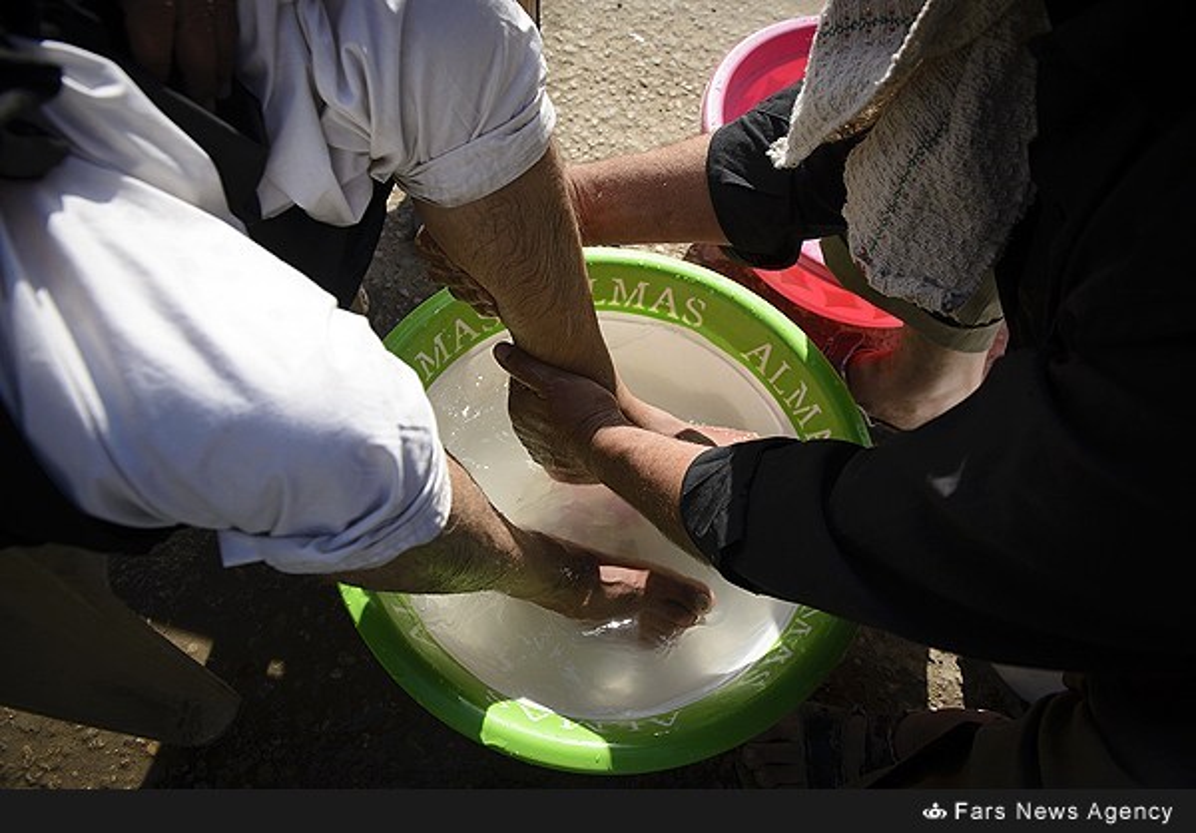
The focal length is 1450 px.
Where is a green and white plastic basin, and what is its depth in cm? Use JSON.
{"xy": [604, 666], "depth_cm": 146.0}
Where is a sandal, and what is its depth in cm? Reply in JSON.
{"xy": [818, 750], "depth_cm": 138.3}
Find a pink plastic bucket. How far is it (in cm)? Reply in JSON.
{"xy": [734, 102], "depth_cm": 163.2}
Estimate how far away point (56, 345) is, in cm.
87.7
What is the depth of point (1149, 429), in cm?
91.0
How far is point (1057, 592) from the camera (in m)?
0.968
